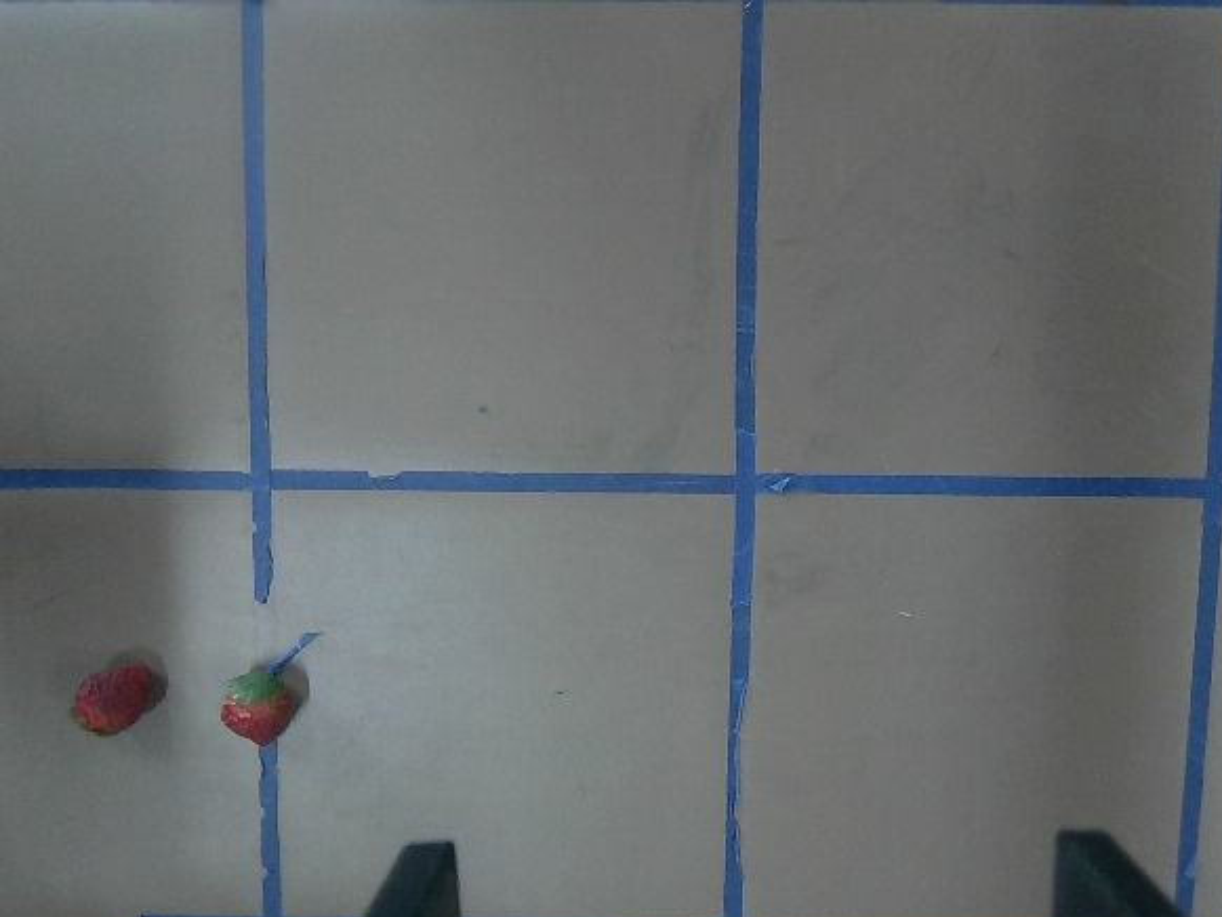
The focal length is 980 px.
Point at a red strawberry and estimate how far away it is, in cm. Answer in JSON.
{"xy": [114, 699], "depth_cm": 47.8}
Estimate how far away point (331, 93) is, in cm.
47.7
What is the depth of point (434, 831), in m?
0.51
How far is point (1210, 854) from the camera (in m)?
0.51
